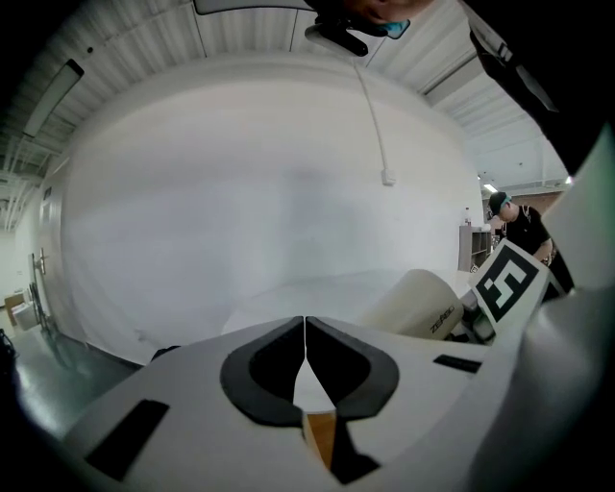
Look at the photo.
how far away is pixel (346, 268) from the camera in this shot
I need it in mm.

Pixel (346, 268) sits 713 mm from the camera.

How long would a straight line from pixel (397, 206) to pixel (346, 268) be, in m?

The distance separating pixel (397, 206) and pixel (346, 268) is roughly 0.48 m.

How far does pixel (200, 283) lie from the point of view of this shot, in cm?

Measured from the camera, pixel (200, 283) is 61 cm away.

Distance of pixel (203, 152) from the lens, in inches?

The estimated depth of pixel (203, 152) from the camera is 23 in.

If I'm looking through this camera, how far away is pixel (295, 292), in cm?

Pixel (295, 292) sits 65 cm from the camera.

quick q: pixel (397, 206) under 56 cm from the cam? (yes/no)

no

